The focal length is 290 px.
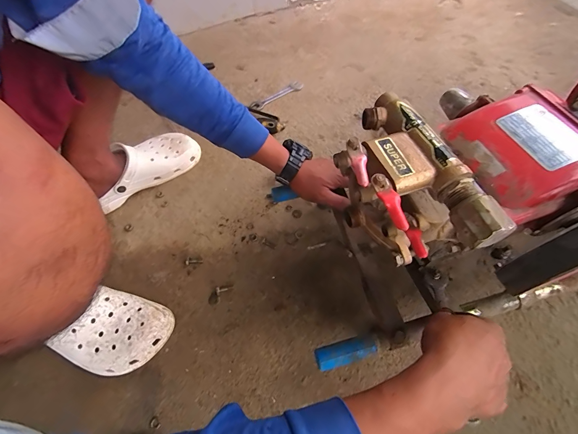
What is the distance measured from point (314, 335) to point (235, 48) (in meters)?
0.827

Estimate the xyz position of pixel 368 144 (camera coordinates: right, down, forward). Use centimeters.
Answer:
(6.9, -6.3, 24.9)

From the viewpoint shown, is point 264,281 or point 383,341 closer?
point 383,341

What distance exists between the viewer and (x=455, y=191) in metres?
0.226

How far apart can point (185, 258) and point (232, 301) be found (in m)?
0.125

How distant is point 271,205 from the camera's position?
0.578 metres

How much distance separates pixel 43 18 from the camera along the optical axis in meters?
0.252

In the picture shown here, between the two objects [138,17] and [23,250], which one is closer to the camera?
[23,250]

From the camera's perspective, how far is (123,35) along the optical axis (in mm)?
286

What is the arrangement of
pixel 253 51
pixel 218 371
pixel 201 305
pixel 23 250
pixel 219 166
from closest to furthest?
pixel 23 250 → pixel 218 371 → pixel 201 305 → pixel 219 166 → pixel 253 51

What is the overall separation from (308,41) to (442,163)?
2.571 ft

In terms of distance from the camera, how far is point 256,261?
1.713ft

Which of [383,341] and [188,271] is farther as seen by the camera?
[188,271]

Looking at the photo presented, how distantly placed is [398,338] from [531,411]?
0.228 meters

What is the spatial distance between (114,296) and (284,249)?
0.284 meters

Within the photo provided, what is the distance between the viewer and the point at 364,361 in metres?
0.432

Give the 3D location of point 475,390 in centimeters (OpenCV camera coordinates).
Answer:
(14.6, 13.6, 22.5)

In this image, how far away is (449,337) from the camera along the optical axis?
0.254 m

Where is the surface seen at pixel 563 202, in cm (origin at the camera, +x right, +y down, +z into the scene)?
(28.2, -1.5, 29.4)

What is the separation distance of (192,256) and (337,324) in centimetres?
28.2

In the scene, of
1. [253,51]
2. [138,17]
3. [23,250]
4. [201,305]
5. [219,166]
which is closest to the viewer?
[23,250]

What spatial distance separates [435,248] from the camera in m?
0.365

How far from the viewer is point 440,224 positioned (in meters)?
0.265
